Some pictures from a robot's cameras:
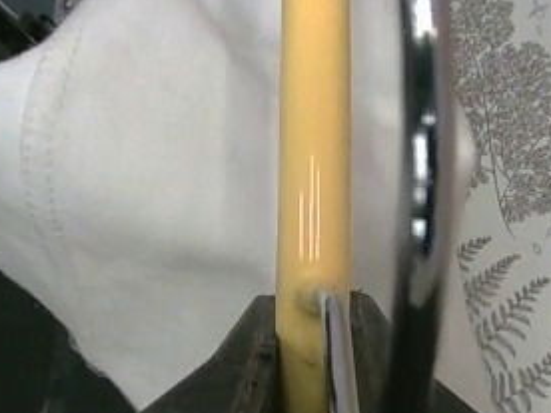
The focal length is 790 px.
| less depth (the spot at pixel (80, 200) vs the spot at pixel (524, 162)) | The spot at pixel (80, 200) |
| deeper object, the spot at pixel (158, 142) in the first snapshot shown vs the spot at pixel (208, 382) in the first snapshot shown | The spot at pixel (158, 142) in the first snapshot shown |
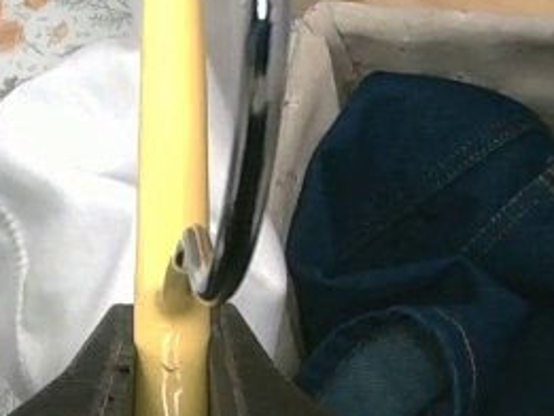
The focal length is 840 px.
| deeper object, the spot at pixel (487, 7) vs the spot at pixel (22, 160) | The spot at pixel (487, 7) |
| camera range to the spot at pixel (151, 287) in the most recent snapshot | 12 centimetres |
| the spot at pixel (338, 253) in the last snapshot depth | 37 centimetres |
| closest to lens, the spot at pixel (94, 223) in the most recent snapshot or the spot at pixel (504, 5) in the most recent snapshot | The spot at pixel (94, 223) in the most recent snapshot |
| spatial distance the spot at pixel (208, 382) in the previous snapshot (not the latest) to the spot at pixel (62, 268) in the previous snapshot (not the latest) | 12 centimetres |
